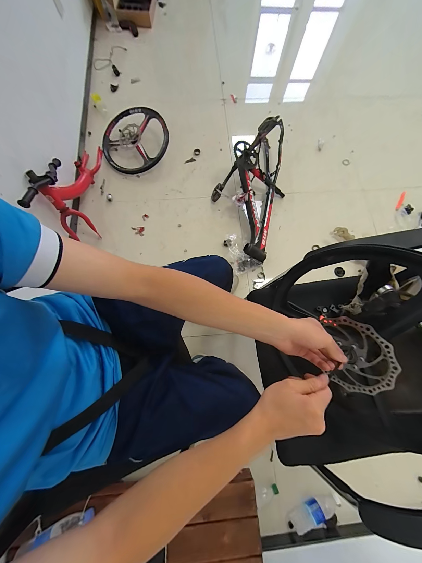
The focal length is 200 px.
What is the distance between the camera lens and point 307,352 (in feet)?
1.241

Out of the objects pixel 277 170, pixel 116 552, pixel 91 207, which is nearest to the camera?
pixel 116 552

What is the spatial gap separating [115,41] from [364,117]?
1.945 m

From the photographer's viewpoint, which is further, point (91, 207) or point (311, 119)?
point (311, 119)

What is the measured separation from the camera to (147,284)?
0.305 m

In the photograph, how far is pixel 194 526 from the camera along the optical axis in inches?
27.12

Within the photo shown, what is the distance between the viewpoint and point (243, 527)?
68.3cm

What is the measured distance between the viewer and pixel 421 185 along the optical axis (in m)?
1.347

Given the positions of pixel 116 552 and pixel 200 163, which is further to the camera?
pixel 200 163

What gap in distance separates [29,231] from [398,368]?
55.4cm

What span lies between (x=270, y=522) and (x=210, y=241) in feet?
4.262

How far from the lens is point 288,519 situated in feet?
2.743

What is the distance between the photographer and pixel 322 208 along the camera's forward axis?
4.124ft

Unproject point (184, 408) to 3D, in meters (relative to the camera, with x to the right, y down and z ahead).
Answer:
(-0.057, 0.272, 0.437)

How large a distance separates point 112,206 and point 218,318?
3.703ft

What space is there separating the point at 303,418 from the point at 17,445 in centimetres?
33.7

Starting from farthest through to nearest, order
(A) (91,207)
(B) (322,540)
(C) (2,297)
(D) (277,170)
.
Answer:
(D) (277,170) → (A) (91,207) → (B) (322,540) → (C) (2,297)

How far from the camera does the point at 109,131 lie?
4.305ft

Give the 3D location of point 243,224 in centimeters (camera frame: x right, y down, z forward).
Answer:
(18.9, -32.7, 117.9)

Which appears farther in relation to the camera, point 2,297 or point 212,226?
point 212,226

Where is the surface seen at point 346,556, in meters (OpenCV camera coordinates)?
(0.482, 0.979, 0.728)

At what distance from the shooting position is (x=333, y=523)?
2.721 ft

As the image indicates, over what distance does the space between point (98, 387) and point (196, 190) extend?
3.972 feet
